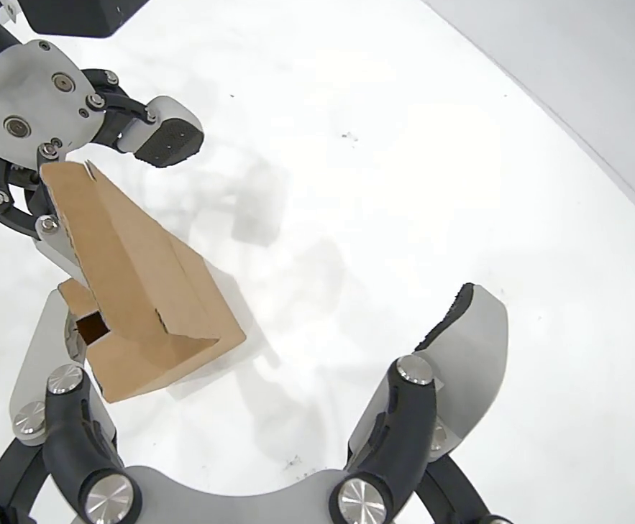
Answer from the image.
(1) camera to the spot at pixel x=258, y=146 distance pls
Reply in plain English.
Solution: It's 30.0 cm away.
(2) The spot at pixel x=587, y=113 farther than the spot at pixel x=439, y=511 by? Reply in plain English.
Solution: The spot at pixel x=587, y=113 is 98.1 cm farther back.
(3) From the camera's point of view, is the spot at pixel x=496, y=187 more than 40 cm away? (Y/N)
Solution: N
(4) The spot at pixel x=23, y=236: more than 60 cm from the lens or not? (Y/N)
Solution: N
